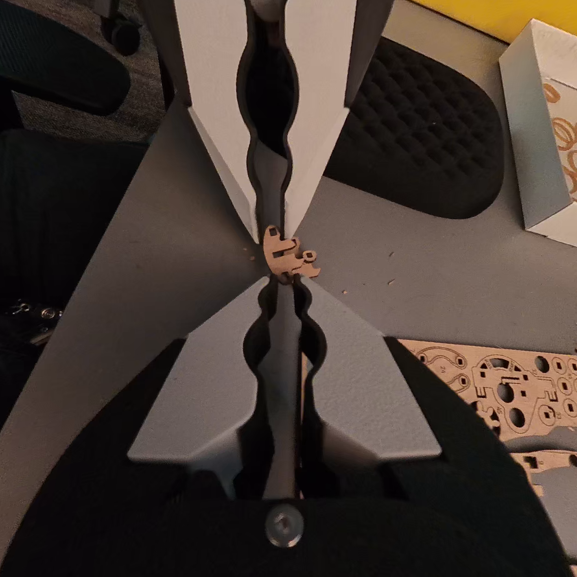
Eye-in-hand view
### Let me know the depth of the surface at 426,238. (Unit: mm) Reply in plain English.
It's 204 millimeters away.

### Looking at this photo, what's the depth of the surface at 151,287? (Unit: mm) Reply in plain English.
Close to 152 millimeters.

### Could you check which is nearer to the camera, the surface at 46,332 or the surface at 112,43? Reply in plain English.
The surface at 46,332 is closest.

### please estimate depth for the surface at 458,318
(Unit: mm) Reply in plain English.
Around 187 millimeters.

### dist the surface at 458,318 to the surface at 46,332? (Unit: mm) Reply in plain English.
Approximately 325 millimeters.

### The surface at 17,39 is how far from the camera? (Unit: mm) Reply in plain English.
Roughly 316 millimeters from the viewpoint.

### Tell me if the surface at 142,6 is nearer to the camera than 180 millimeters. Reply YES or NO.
YES

